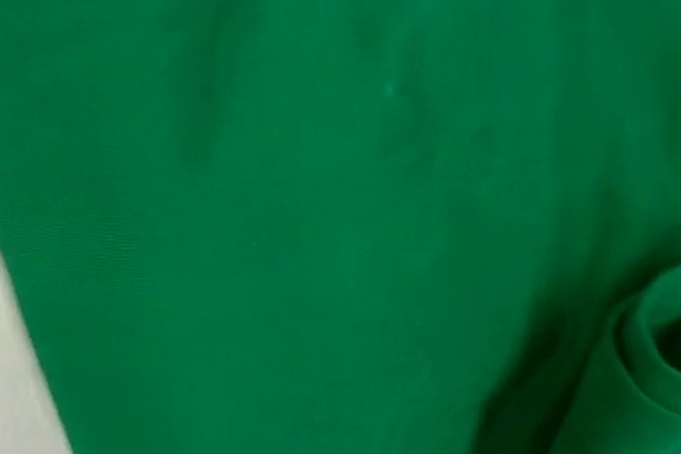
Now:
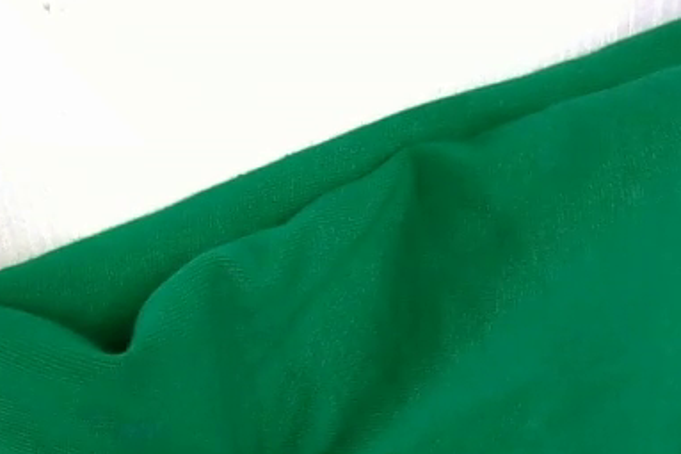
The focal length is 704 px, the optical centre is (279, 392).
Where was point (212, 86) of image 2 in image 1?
out of view
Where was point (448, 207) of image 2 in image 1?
out of view
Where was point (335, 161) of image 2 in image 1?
out of view
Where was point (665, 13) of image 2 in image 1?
out of view
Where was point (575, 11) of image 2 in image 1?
out of view
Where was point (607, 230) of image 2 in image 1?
out of view
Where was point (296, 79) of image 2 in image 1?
out of view
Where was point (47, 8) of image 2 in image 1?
out of view
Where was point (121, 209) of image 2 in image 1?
out of view
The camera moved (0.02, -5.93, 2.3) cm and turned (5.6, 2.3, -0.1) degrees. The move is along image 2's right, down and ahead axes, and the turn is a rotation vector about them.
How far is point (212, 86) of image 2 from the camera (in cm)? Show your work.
Match in image 1: out of view, so can't triangulate
Depth by eye: about 13.1 cm
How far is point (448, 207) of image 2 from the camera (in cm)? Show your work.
Match in image 1: out of view, so can't triangulate
Depth by eye: about 13.6 cm
